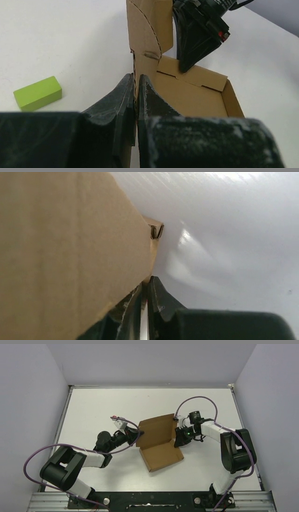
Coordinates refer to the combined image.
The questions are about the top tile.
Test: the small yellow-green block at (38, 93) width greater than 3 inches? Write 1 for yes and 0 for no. 0
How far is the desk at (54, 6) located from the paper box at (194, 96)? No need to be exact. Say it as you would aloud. Twelve inches
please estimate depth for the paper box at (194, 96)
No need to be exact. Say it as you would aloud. Thirteen inches
